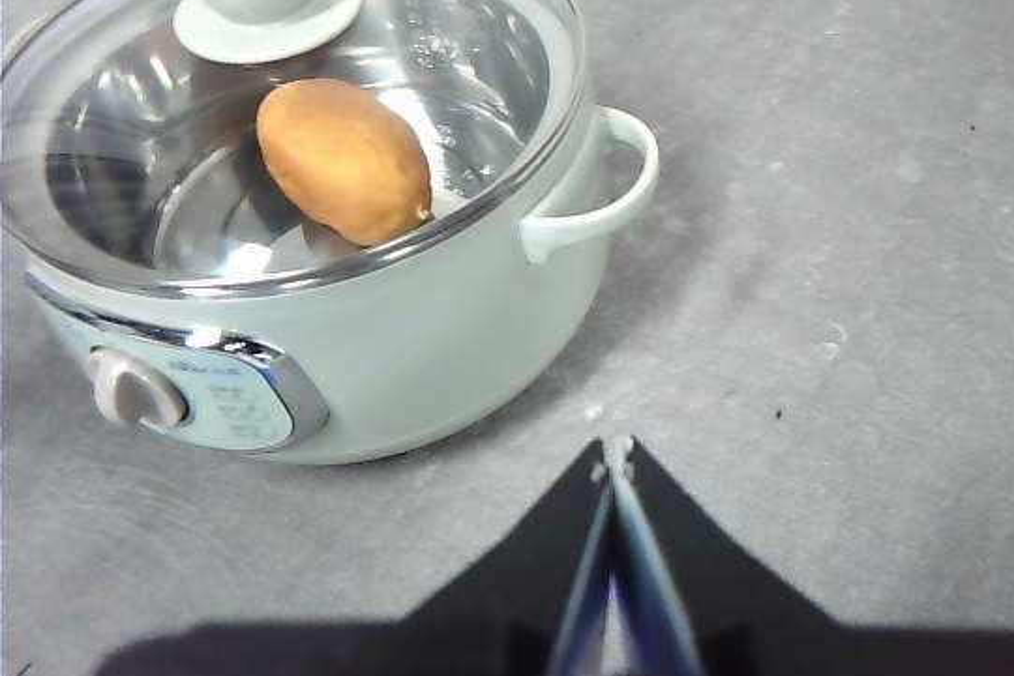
To shove the potato at pixel (347, 160) toward the middle of the image, which side of it do you press on, right or left?

left

Which arrow key, right or left, moves a cursor on this image from the potato at pixel (347, 160) toward the knob at pixel (132, 392)?

left

